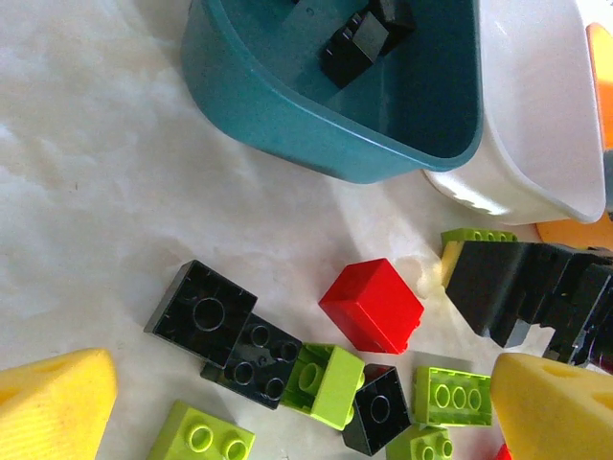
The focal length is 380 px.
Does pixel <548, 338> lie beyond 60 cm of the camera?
no
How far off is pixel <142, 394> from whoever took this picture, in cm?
15.1
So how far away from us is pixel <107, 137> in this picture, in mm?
163
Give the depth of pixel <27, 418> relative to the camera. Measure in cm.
6.5
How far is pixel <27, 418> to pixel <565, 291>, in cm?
22.8
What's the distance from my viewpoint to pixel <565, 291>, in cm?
19.5
